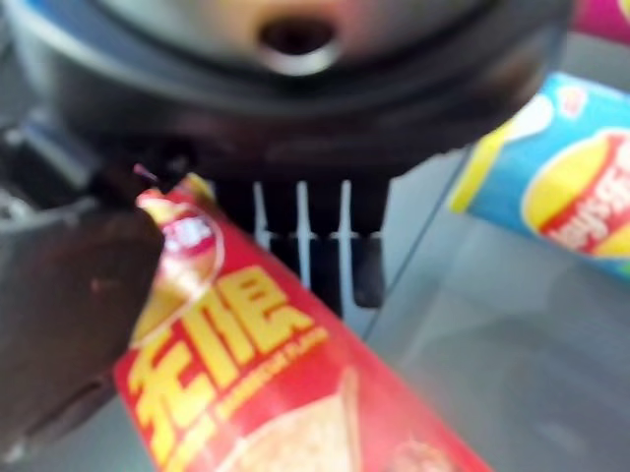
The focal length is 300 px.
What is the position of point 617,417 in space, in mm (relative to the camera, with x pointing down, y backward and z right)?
(116, -194, 205)

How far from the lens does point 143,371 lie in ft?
0.246

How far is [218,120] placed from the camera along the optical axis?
0.175ft

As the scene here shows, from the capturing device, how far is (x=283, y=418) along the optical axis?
66 mm

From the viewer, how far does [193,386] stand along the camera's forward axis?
7.0 centimetres

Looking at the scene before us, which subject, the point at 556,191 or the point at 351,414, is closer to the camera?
the point at 351,414

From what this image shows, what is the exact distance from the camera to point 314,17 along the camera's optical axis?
4.3 cm

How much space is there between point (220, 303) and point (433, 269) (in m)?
0.228

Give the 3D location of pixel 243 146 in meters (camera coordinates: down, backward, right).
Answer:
(-0.021, -0.062, -0.015)

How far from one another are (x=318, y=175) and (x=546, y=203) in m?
0.109

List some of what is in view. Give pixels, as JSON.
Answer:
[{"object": "red can", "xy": [275, 393]}]

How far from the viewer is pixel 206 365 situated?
71 millimetres

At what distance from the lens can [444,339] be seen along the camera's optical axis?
0.244m

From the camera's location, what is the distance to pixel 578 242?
0.131 metres

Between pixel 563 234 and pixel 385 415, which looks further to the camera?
pixel 563 234

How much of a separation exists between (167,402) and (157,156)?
0.057 meters

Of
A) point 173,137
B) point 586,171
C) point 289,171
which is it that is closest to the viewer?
point 173,137

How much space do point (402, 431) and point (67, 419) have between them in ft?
0.271
